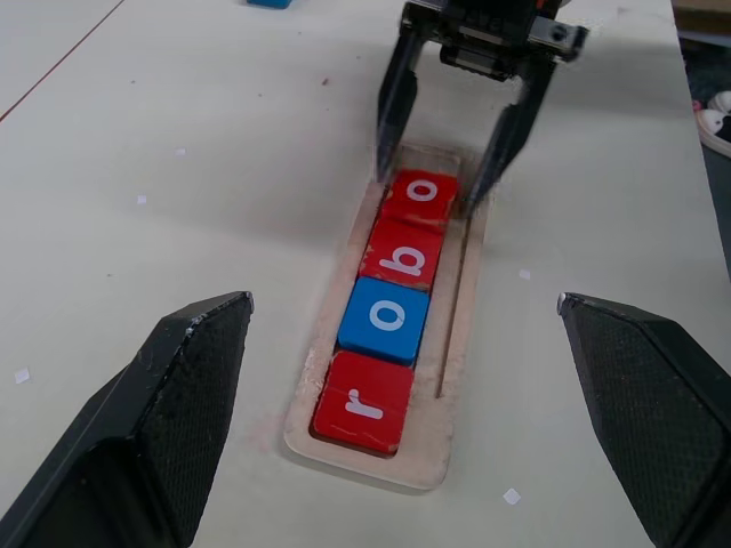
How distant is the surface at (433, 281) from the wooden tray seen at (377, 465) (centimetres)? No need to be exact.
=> 8
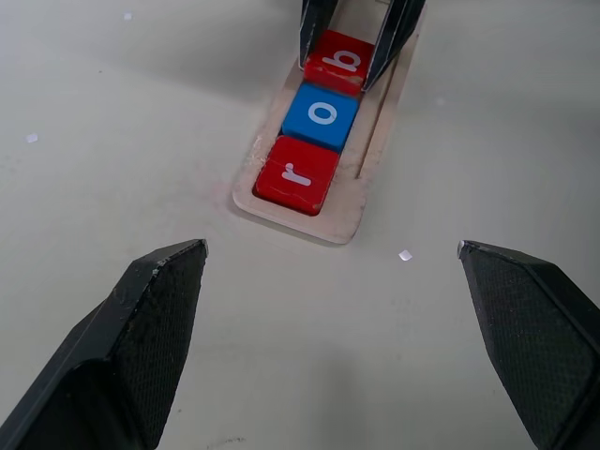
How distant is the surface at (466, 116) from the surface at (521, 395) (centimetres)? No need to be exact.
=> 16
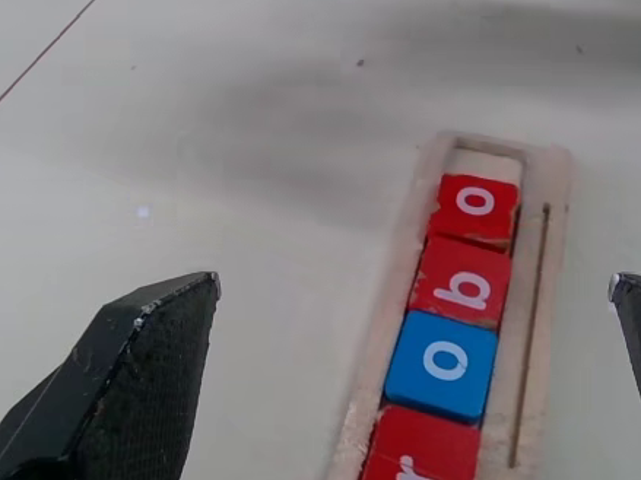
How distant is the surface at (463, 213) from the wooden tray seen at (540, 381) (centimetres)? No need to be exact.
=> 7
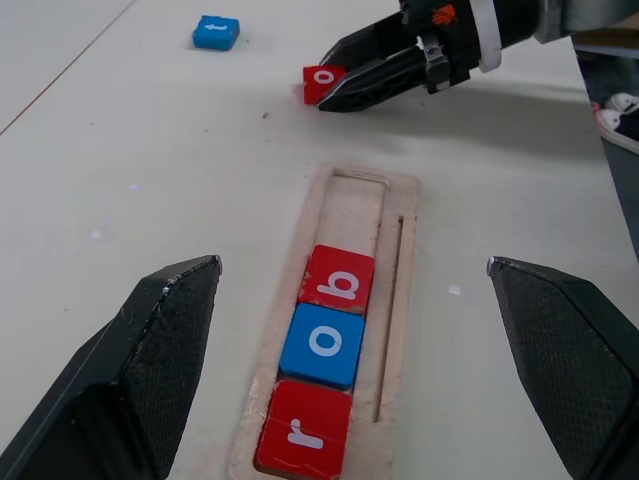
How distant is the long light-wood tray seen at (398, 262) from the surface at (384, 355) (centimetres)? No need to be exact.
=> 5
